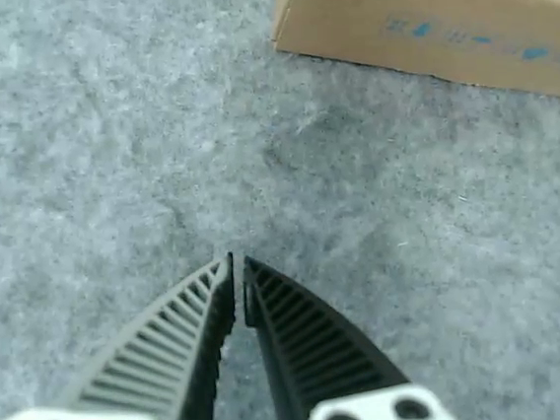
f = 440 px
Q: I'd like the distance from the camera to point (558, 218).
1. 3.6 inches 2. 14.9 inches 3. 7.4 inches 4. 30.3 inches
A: 3
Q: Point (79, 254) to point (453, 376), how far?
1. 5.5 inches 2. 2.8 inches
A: 1
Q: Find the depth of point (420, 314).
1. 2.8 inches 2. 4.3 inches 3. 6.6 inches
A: 3
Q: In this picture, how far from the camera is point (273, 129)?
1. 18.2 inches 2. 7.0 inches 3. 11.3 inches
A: 2
